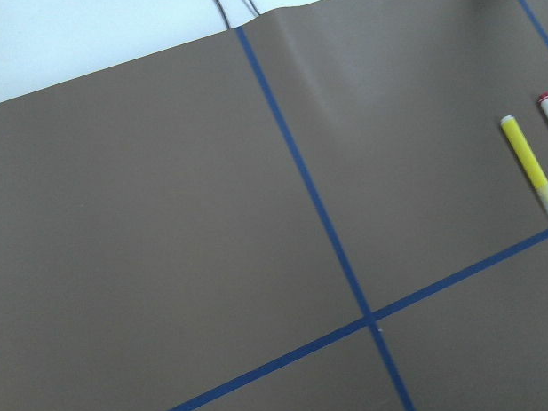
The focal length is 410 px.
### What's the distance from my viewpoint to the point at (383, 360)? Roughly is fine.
44 centimetres

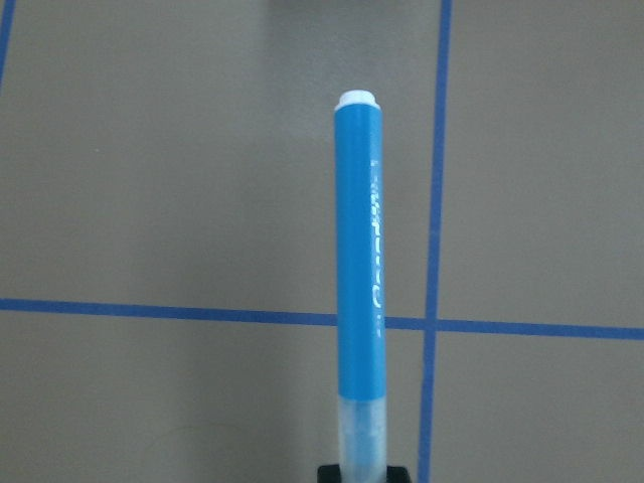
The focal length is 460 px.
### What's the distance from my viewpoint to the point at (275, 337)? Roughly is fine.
39 centimetres

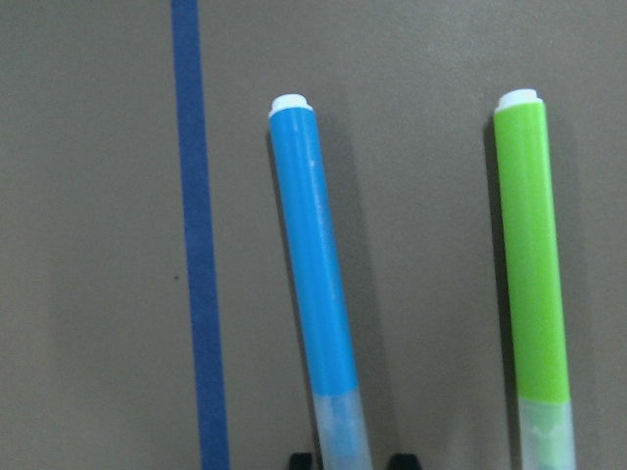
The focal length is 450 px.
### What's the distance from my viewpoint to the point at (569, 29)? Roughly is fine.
15 centimetres

